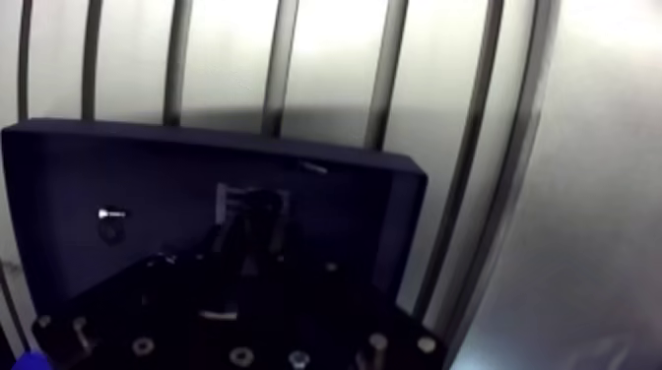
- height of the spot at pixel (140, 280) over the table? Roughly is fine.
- About 0.07 metres.
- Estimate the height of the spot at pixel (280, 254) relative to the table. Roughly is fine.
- About 0.04 metres.
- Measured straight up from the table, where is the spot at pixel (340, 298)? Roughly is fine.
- About 0.07 metres.
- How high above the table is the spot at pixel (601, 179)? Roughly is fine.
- About 0.00 metres.
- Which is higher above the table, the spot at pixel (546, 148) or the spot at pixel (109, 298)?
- The spot at pixel (109, 298).
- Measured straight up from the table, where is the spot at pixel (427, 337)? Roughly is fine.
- About 0.09 metres.
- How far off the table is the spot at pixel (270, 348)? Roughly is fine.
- About 0.10 metres.
